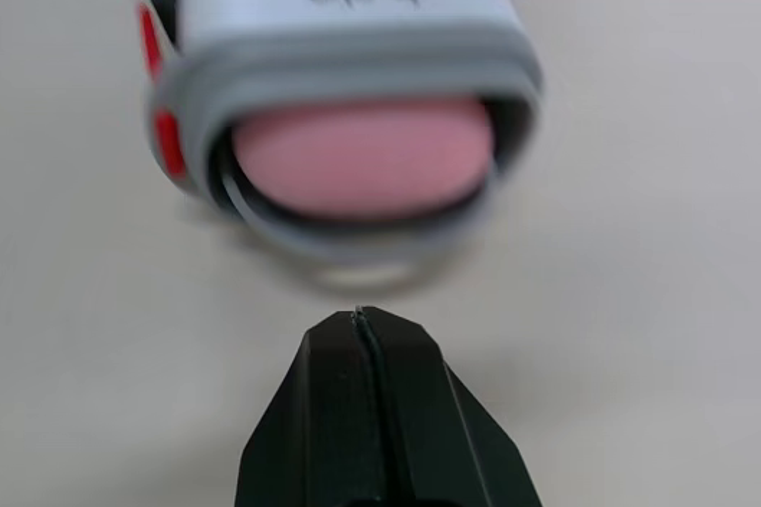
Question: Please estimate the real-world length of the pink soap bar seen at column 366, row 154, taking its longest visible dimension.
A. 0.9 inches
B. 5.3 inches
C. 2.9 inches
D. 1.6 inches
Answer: D

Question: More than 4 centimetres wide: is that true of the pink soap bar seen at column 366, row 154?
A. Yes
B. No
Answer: B

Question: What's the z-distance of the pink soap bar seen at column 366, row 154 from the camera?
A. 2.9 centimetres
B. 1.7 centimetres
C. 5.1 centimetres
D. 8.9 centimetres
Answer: D

